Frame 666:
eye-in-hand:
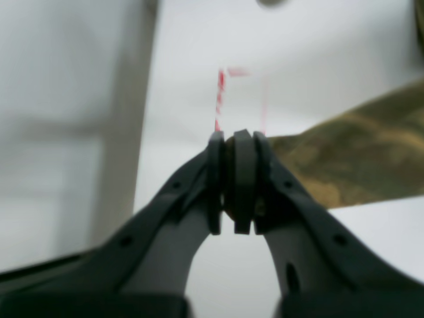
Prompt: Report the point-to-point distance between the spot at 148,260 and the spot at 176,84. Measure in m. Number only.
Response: 0.445

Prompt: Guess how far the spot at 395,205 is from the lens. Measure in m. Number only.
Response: 0.298

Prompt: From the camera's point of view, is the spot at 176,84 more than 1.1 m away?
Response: No.

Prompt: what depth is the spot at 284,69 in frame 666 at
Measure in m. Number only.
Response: 0.395

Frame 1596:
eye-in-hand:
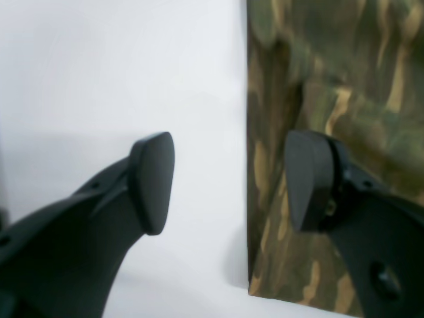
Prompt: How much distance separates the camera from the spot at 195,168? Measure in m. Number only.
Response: 0.227

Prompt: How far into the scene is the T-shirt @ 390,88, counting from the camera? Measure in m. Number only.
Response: 0.171

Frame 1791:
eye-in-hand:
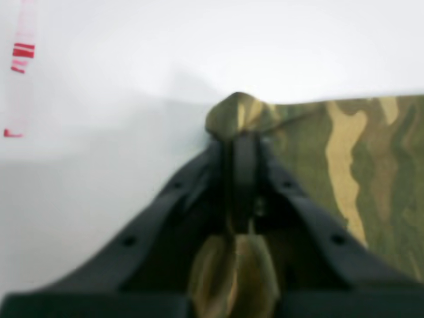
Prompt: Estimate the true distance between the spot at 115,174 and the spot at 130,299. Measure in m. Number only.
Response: 0.101

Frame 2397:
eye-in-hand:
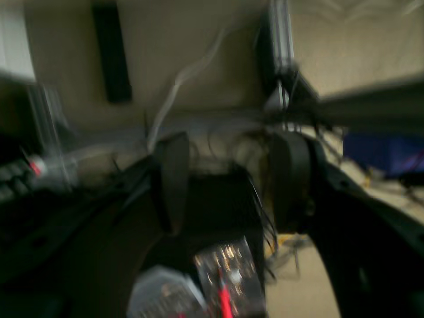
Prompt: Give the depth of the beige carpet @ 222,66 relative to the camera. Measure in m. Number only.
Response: 0.659

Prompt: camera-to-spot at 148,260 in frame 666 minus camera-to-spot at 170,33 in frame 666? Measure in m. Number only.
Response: -0.441

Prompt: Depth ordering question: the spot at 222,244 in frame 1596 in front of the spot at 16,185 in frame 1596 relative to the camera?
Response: Yes.

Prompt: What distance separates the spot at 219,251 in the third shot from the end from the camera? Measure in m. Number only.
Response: 0.219

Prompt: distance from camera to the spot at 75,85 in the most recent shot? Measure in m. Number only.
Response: 0.716

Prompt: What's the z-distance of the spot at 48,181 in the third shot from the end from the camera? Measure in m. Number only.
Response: 0.275

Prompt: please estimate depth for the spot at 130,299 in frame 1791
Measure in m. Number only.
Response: 0.042

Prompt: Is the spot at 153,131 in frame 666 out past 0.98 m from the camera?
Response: No.

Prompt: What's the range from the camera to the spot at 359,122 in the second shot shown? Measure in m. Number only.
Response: 0.172

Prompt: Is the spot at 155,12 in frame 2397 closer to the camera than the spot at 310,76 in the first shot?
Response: No.

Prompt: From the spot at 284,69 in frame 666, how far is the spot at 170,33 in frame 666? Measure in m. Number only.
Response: 0.255

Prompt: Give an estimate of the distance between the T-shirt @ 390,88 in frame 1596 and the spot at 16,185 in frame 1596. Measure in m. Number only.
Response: 0.380

